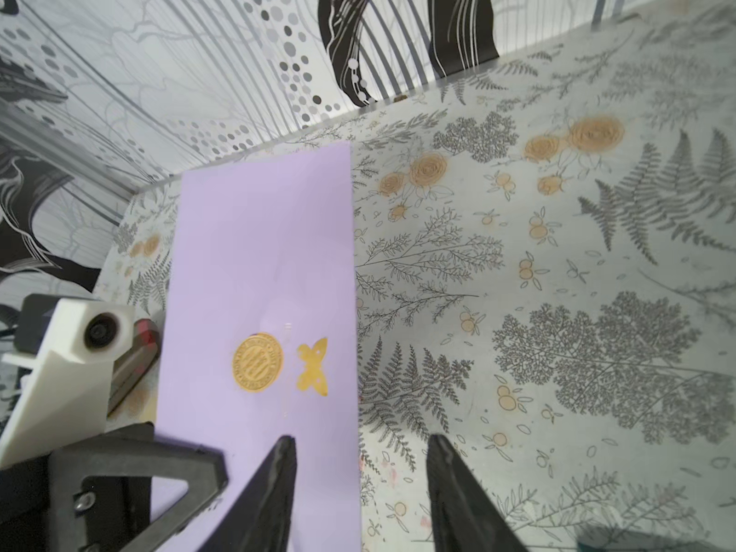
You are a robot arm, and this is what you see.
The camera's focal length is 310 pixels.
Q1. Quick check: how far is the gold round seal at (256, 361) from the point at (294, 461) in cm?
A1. 6.8 cm

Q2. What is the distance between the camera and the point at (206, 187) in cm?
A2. 17.0 cm

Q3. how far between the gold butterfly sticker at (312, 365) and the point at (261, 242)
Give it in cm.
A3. 6.4 cm

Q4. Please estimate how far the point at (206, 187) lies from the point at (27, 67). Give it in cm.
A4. 52.0 cm

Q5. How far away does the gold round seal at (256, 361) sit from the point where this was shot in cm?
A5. 15.2 cm

